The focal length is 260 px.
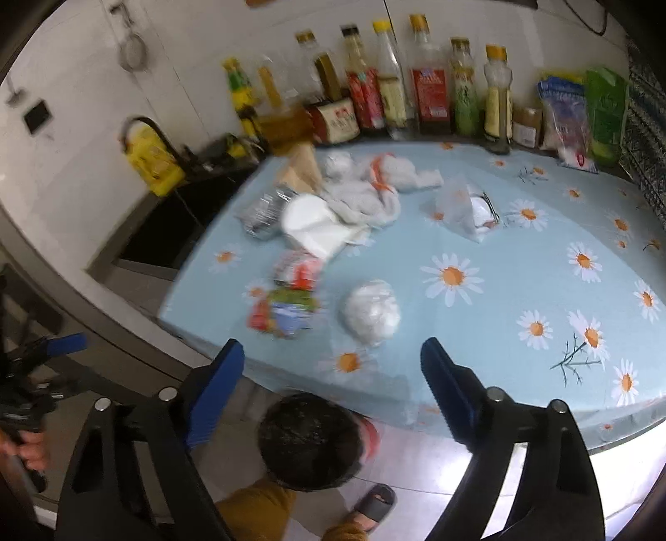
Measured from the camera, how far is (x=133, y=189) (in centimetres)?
61.2

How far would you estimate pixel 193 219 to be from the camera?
2.535ft

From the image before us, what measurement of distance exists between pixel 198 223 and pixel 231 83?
0.501 metres

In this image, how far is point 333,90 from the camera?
0.375m

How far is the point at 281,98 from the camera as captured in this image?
1.368 ft

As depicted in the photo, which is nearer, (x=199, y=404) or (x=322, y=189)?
(x=199, y=404)

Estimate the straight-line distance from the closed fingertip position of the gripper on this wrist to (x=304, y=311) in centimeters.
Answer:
11.8

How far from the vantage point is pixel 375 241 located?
292mm

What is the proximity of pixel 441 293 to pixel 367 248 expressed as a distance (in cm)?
9.9

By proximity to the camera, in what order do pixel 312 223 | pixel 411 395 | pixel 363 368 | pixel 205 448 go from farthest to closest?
pixel 205 448, pixel 312 223, pixel 363 368, pixel 411 395

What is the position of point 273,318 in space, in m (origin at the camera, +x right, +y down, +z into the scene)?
(-0.056, 0.042, 0.247)

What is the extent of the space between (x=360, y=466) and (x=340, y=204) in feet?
1.638

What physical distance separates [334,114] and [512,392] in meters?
0.496

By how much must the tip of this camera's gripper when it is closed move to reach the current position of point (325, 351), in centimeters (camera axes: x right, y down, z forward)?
(-0.6, 3.3, 9.9)

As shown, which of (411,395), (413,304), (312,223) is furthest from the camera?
(312,223)

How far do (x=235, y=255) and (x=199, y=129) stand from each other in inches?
23.18

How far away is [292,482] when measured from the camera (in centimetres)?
42.4

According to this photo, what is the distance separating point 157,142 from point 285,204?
2.195 feet

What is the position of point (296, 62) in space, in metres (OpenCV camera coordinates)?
(-0.063, -0.409, 0.359)

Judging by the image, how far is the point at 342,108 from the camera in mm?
408

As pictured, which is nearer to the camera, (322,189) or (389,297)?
(389,297)

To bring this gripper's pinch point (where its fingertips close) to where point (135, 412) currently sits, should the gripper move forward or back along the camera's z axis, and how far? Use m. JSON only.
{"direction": "back", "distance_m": 0.071}

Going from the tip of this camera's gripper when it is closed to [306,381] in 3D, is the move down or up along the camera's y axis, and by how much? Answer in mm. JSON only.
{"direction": "down", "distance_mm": 64}

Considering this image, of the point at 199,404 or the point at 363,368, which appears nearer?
the point at 199,404

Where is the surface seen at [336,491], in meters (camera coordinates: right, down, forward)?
(0.027, 0.864, 0.754)

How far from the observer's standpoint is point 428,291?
23.5cm

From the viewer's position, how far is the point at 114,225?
577 mm
